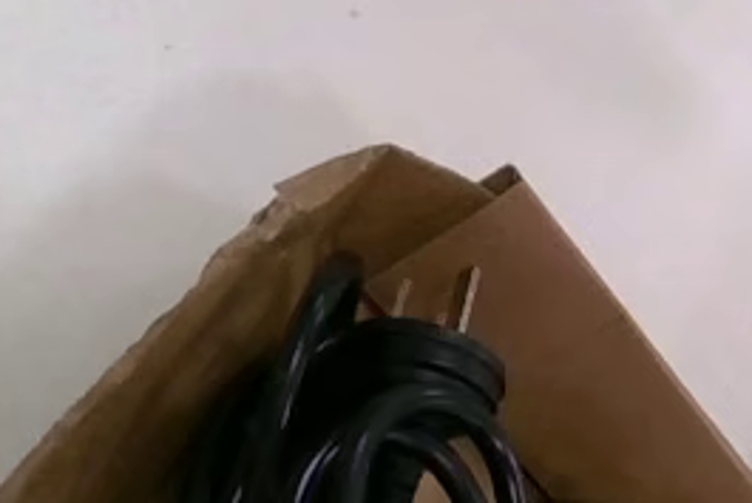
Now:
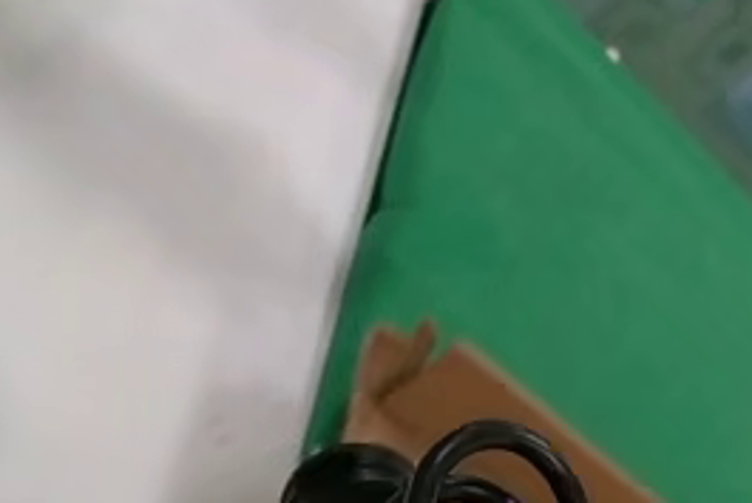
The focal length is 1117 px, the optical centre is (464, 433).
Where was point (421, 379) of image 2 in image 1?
out of view
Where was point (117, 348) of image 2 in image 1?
out of view
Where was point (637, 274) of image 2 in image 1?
out of view
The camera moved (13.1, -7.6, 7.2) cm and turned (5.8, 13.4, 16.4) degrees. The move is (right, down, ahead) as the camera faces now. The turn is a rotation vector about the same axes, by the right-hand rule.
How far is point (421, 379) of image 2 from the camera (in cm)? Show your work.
In image 1: out of view, so can't triangulate
Depth by eye: about 47.8 cm
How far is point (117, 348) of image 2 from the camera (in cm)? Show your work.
In image 1: out of view, so can't triangulate
Depth by eye: about 43.0 cm
